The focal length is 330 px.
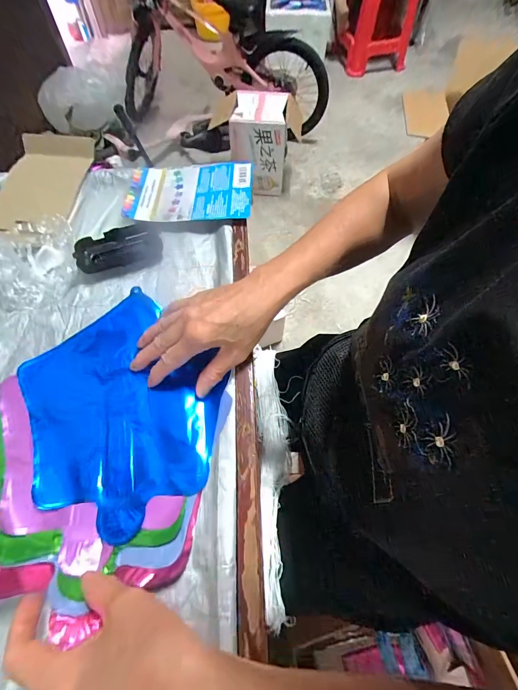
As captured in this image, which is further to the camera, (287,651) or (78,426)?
(287,651)

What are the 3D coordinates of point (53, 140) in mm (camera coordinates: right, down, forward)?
(-319, -317, 515)

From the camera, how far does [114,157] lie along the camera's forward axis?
148.7cm

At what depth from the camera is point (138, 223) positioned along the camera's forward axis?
46.0cm

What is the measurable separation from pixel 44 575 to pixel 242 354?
10.11 inches

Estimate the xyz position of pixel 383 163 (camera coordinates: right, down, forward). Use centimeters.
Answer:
(63.0, -91.6, 167.9)

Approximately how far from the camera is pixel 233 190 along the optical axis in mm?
473

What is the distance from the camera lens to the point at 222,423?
0.341 m

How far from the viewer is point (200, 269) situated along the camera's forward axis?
0.446 meters

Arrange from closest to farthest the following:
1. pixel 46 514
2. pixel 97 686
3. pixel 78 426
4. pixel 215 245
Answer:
1. pixel 97 686
2. pixel 46 514
3. pixel 78 426
4. pixel 215 245

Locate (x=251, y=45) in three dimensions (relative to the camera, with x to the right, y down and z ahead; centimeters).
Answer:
(-3.2, -126.4, 140.2)

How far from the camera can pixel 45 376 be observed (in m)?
0.374

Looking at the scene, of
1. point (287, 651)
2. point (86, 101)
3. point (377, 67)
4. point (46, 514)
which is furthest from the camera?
point (377, 67)

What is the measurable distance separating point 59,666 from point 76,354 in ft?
0.907

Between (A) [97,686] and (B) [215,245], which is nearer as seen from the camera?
(A) [97,686]

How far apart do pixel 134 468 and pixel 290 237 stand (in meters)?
1.292

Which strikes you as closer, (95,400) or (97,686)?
(97,686)

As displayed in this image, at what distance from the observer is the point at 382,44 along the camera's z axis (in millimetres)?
2058

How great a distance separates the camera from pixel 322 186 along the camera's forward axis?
159.3 centimetres

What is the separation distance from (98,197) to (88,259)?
0.128 metres

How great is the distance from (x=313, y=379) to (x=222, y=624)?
264 mm

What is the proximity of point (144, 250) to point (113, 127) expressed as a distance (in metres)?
1.398

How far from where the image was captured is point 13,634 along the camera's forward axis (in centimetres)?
23.4
